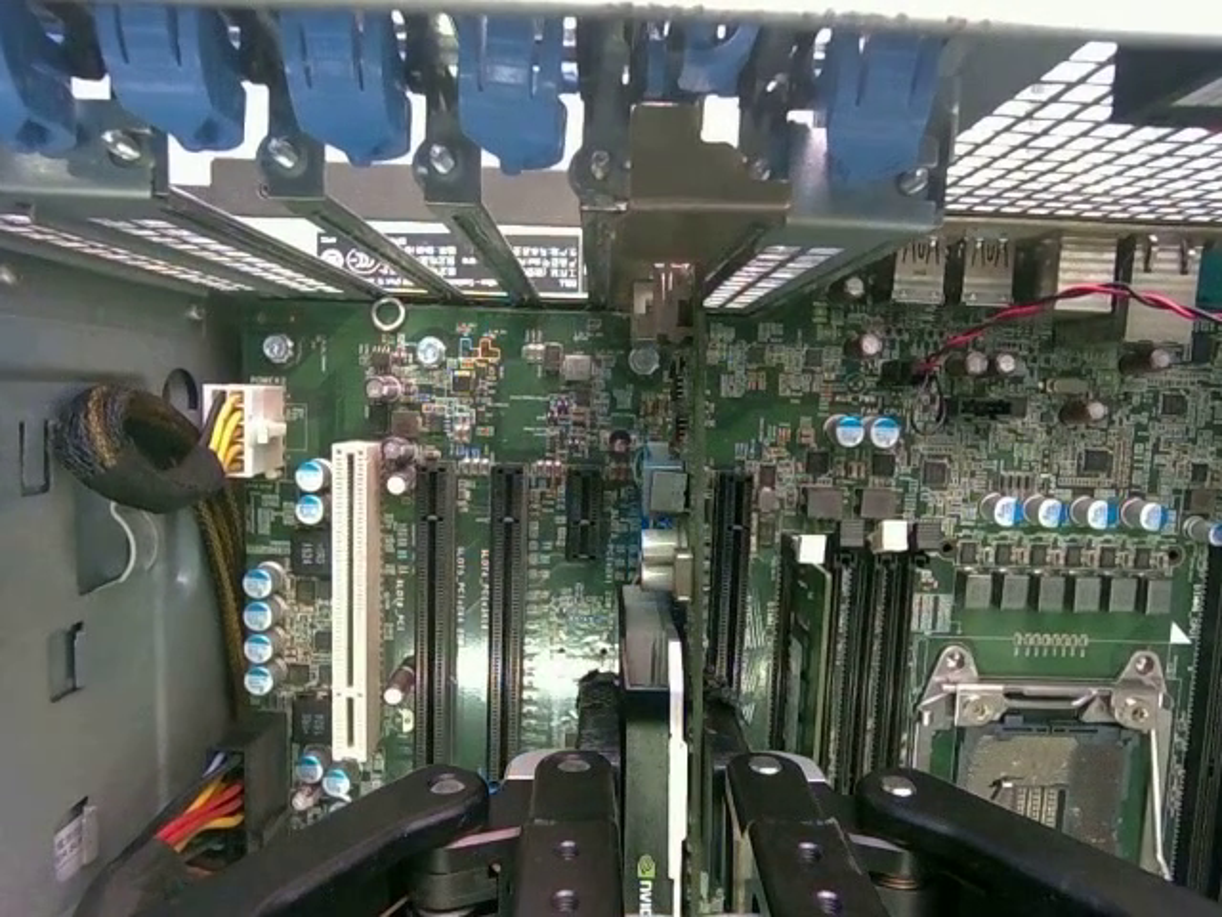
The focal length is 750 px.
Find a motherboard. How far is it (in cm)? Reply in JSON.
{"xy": [951, 577], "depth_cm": 21.3}
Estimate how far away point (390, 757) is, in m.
0.21
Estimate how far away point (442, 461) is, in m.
0.21
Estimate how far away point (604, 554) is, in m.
0.21
